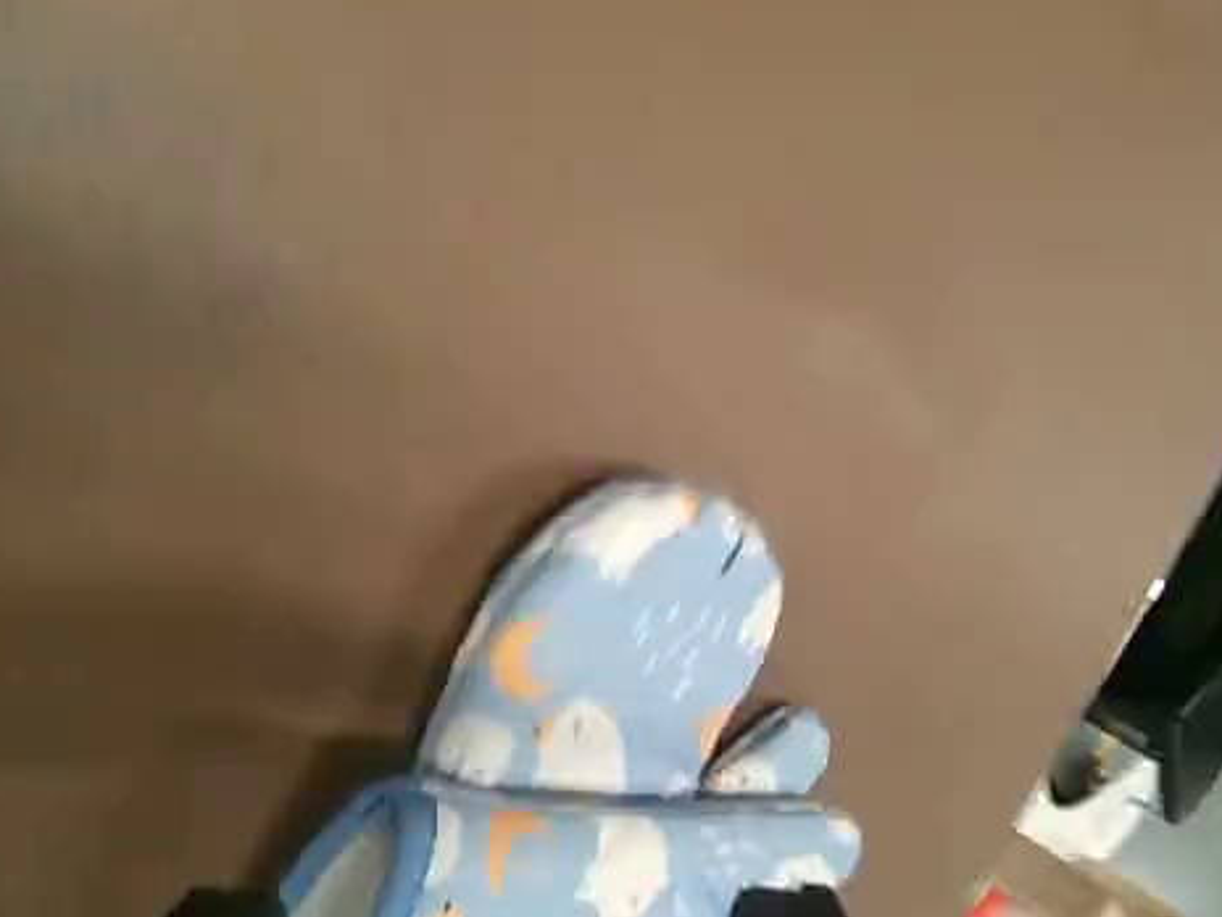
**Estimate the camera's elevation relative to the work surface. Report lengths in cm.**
About 22.6 cm

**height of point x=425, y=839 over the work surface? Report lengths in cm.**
About 4.5 cm

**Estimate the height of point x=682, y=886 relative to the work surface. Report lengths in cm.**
About 3.8 cm

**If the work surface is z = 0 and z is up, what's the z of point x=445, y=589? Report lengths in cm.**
About 0.0 cm

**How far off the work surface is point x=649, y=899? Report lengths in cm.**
About 3.9 cm

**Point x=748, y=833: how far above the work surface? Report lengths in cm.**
About 3.4 cm

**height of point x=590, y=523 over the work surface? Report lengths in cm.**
About 2.0 cm

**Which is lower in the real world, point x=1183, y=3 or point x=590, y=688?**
Point x=1183, y=3

